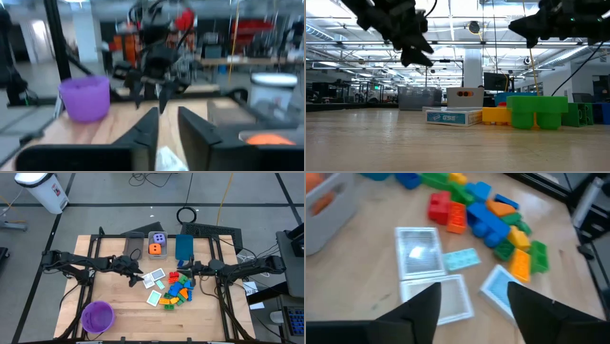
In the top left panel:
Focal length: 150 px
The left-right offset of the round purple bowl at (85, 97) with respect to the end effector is 22.6 centimeters left.
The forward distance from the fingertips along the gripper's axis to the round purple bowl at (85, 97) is 35.2 centimeters.
